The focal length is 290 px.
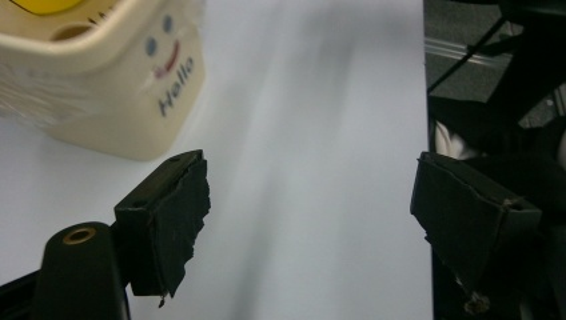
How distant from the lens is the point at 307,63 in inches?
14.21

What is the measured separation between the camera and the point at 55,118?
221 mm

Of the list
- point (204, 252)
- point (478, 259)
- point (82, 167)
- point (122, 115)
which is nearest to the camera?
point (478, 259)

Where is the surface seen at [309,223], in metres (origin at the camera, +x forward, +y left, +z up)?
(0.270, -0.024, -0.059)

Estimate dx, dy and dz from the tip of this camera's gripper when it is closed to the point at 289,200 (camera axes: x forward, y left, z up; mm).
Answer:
(165, 4, -31)

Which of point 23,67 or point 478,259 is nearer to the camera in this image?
point 478,259

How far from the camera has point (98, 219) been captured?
26.2 centimetres

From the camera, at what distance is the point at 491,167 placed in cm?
28.6

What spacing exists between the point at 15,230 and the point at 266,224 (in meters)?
0.22

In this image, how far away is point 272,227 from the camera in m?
0.27

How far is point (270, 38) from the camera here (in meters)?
0.38

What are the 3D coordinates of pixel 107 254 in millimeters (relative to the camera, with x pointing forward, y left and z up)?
(58, 36, -19)

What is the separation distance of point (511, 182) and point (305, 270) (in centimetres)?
21.1

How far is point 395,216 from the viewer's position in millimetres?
276

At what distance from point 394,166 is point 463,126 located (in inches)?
5.23

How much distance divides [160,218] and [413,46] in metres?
0.41

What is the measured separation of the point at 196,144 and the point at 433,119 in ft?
1.00

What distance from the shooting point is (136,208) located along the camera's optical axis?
0.210 feet

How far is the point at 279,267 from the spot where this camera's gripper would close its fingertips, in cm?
16.2

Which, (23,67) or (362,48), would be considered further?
(362,48)

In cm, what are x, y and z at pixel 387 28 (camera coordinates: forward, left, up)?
(39.7, -14.4, 18.2)

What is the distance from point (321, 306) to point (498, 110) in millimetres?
446

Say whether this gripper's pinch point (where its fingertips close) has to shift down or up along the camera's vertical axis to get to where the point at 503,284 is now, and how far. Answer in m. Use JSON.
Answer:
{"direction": "down", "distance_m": 0.023}

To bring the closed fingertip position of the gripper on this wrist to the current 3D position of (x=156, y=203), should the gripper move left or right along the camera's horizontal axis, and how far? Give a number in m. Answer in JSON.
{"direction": "left", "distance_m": 0.039}

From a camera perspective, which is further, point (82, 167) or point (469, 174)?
point (82, 167)

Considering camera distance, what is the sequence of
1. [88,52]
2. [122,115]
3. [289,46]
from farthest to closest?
[289,46] → [122,115] → [88,52]

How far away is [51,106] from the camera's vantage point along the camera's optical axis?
0.21 metres
